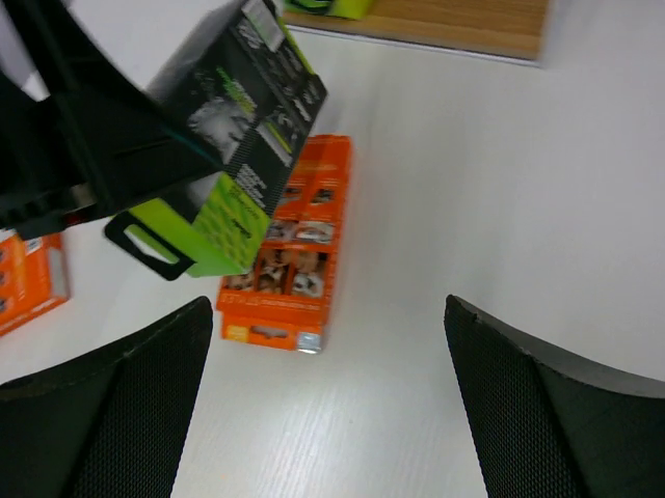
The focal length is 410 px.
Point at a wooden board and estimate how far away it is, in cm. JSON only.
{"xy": [490, 26], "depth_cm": 38.1}
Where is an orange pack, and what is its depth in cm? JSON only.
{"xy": [275, 306], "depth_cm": 34.0}
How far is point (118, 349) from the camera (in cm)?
9.7
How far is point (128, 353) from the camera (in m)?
0.093
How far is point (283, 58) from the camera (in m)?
0.303
